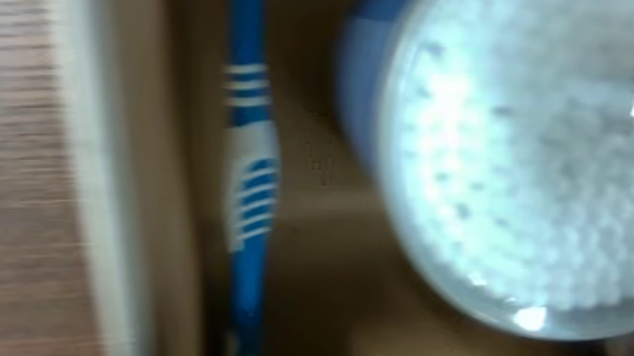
Question: How far into the scene is the surface at column 431, row 230, counting from the camera in centimetres? Just the number.
Answer: 9.8

Question: How much distance separates the camera from the surface at column 360, row 313 in centimetres? Just the number.
Answer: 19.5

Question: The surface at column 497, row 155 and the surface at column 296, row 270: distance in centimetres? Just the number.
Answer: 10.5

Question: At what distance from the camera does the surface at column 51, row 197 appear in centimetres? Just the number.
Answer: 17.1

Question: Give an estimate of the distance between the surface at column 350, row 355 and the surface at column 51, row 197. I need it in centimetres. Just the number.
Answer: 11.3

Question: If I'm looking through this camera, how far away is the surface at column 247, row 7 in centimetres? Just the number.
Answer: 15.6

Question: From where the camera sits, does the surface at column 296, row 270 lie nearer than the surface at column 497, row 155? (yes/no)
Answer: No.

Question: Estimate the true distance between the surface at column 360, row 313 and the surface at column 431, row 230. I need it in centimetres. Just the number.
Answer: 10.4

